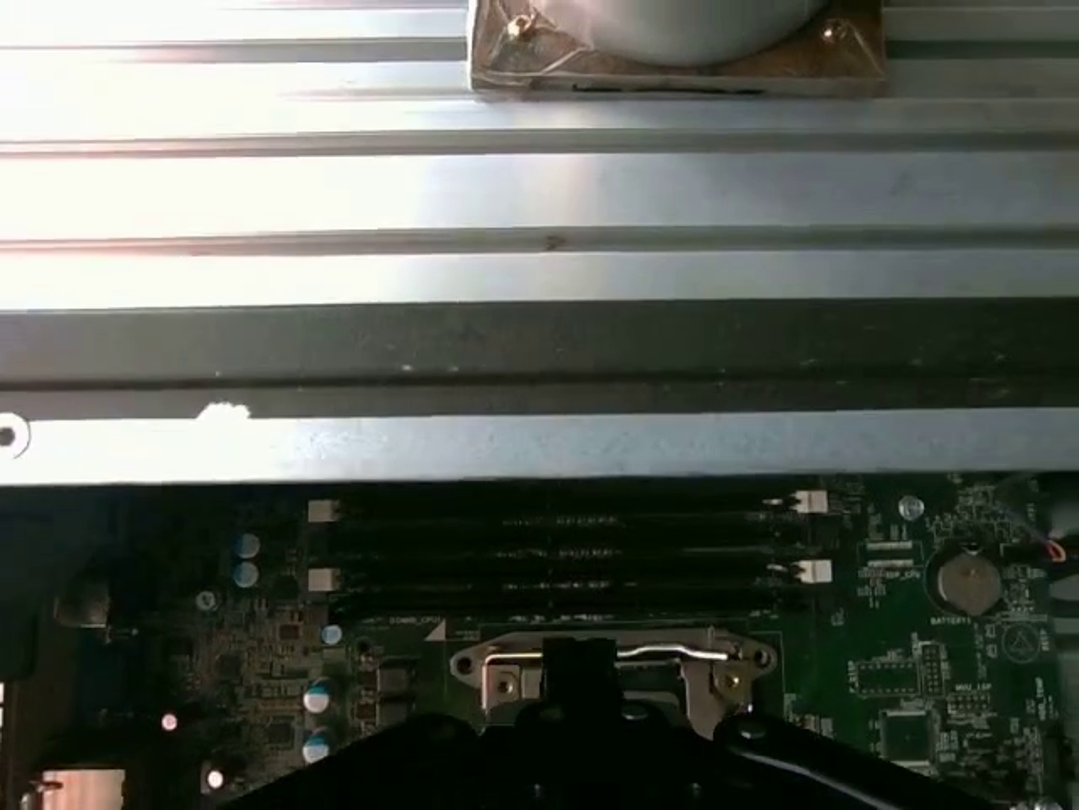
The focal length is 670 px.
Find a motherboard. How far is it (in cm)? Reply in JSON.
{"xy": [287, 623], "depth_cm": 21.1}
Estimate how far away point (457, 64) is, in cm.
26.1
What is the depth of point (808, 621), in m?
0.21
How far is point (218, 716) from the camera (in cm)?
20.8
